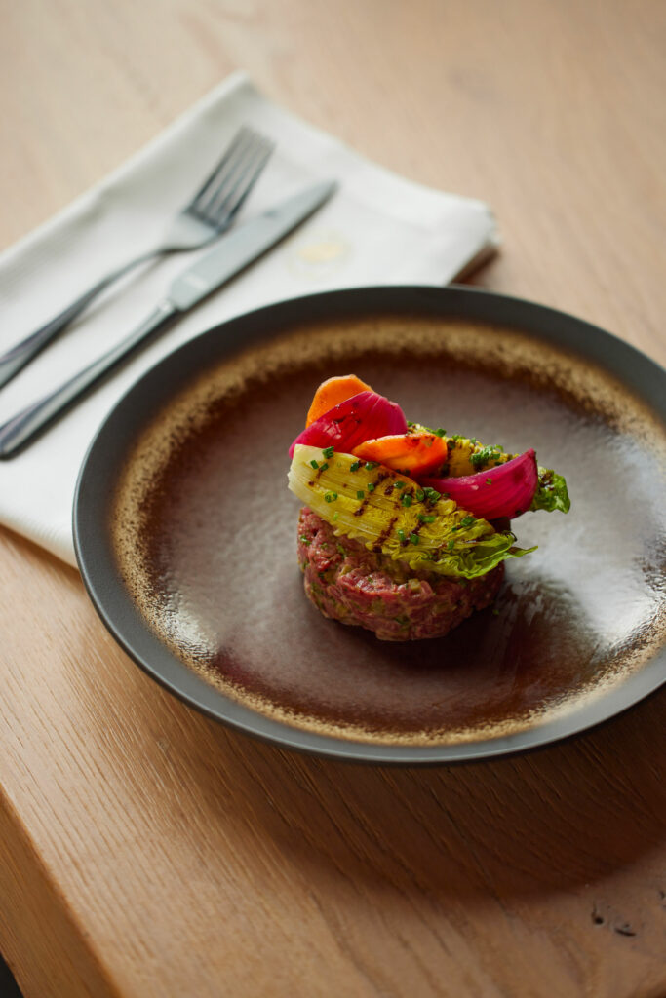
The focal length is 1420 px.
Estimate depth: point [302, 323]. Use mm. No need to be exact.
689 millimeters

Find out if the raw minced meat patty is farther than 1000 millimeters from the camera
no

closer to camera: point [3, 359] or the orange carrot slice seen at [406, 451]?
the orange carrot slice seen at [406, 451]

is point [82, 253] more distant from the lens than point [36, 467]
yes

